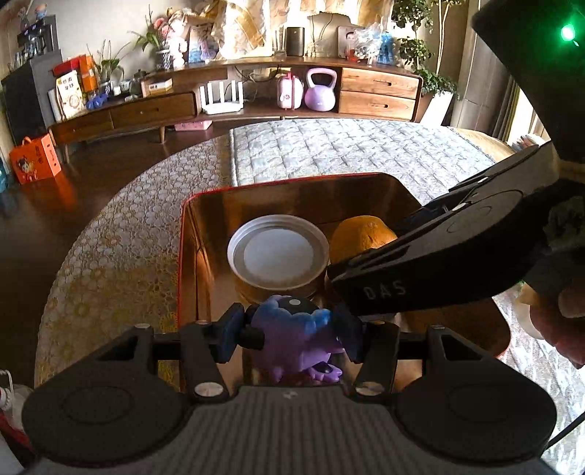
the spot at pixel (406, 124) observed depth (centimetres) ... 52.4
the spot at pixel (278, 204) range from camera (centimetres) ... 23.5
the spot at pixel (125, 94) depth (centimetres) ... 137.0
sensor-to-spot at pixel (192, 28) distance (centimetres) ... 127.1
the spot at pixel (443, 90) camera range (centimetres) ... 136.8
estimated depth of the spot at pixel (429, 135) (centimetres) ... 49.5
